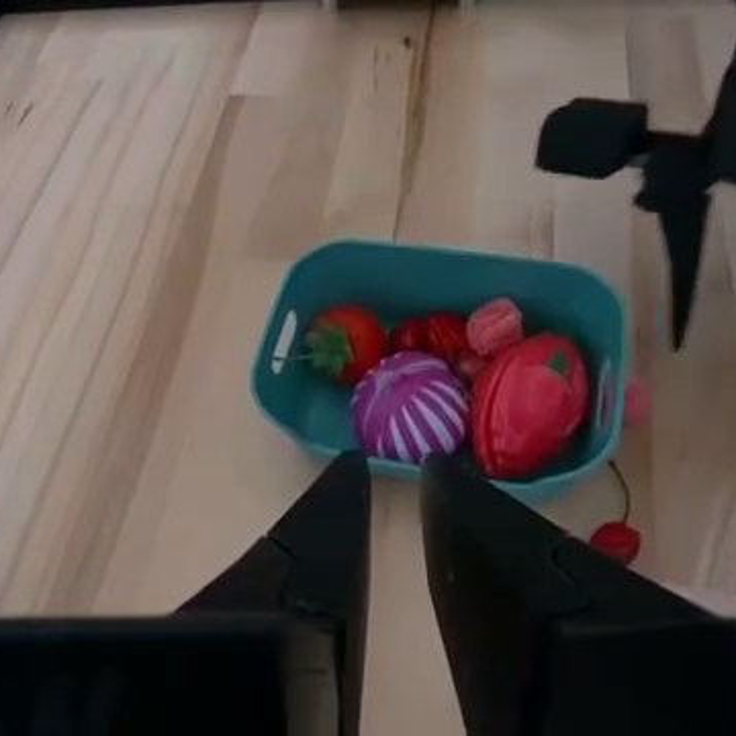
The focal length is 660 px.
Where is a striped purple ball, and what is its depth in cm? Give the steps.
Location: (407, 397)
Endpoints: (355, 426), (464, 389)
Size in pixels = √((464 - 355)² + (426 - 389)²) = 115 px
Real size ≈ 5.2 cm
Depth = focal length × real size / size in pixels = 660 × 5.2 / 115 = 29.8 cm
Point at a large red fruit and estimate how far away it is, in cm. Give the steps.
Location: (530, 389)
Endpoints: (529, 338), (529, 473)
Size in pixels = 473 - 338 = 135 px
Real size ≈ 6.1 cm
Depth = focal length × real size / size in pixels = 660 × 6.1 / 135 = 29.8 cm
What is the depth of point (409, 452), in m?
0.292
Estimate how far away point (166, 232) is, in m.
0.433
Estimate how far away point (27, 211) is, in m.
0.464
